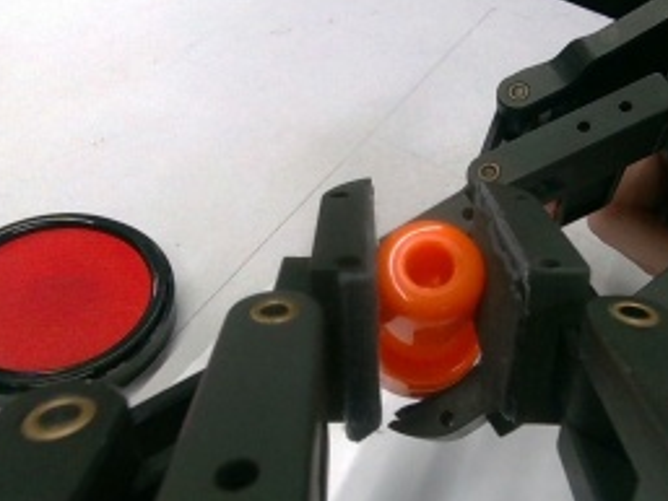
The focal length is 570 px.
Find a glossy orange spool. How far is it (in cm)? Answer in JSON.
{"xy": [427, 255], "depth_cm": 10.1}
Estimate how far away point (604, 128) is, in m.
0.124
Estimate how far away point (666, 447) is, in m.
0.055
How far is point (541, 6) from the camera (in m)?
0.411
